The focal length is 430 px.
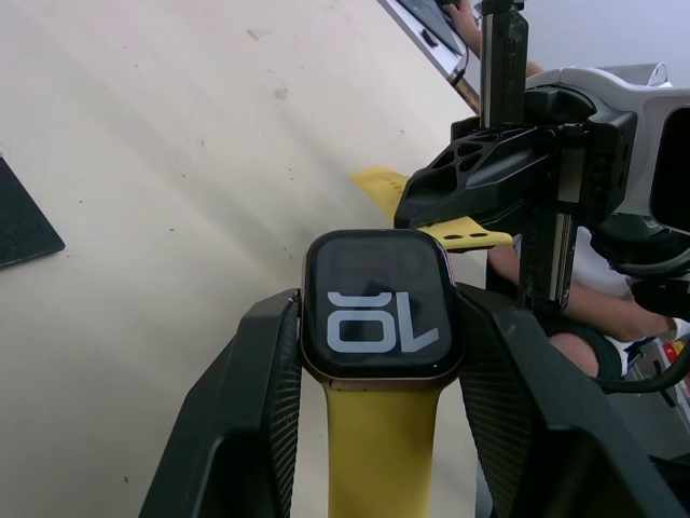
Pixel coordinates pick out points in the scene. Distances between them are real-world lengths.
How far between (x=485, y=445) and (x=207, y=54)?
0.250 meters

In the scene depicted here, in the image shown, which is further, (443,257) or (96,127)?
(96,127)

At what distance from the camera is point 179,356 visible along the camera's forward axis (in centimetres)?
14.6

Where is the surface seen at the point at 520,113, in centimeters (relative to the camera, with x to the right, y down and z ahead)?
(6.9, -5.5, 16.2)

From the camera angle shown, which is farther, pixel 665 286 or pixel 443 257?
pixel 665 286

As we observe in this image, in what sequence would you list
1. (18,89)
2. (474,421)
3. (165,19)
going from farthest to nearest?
(165,19), (18,89), (474,421)

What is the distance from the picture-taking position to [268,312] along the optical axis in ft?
0.285

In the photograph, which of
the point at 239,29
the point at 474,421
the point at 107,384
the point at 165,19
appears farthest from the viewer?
the point at 239,29

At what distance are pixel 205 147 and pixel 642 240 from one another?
264 mm

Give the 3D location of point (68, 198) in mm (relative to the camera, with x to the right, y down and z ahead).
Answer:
(-96, -21, 149)

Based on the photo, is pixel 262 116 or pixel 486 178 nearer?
pixel 486 178

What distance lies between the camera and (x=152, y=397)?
0.134 metres

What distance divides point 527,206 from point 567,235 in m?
0.026

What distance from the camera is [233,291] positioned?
175 millimetres

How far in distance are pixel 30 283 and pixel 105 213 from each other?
0.037m

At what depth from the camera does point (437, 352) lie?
0.278 feet

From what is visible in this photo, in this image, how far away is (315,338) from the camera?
8.7 cm

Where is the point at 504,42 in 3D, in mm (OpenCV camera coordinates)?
(59, -77, 152)

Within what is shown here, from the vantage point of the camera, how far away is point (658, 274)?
27.3 centimetres

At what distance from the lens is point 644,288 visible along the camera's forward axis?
289 mm

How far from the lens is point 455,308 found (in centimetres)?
9.2

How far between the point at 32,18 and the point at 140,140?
65mm

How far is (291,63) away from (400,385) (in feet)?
0.936
